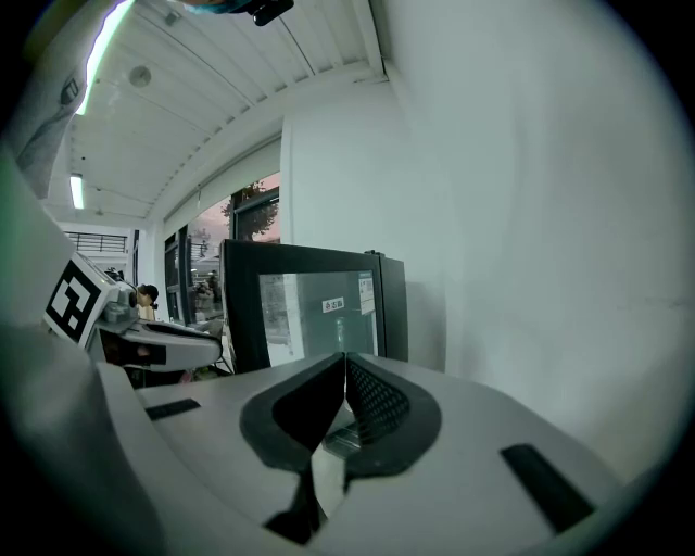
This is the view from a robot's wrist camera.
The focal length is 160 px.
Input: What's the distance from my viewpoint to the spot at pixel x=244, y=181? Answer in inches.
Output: 58.3 inches
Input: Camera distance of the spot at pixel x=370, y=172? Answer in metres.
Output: 0.904 metres
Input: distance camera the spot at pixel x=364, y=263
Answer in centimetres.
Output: 40.5 centimetres
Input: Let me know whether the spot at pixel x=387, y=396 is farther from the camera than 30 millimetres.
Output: Yep
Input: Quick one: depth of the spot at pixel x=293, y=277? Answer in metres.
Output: 0.250 metres
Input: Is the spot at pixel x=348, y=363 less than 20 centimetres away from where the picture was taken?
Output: Yep
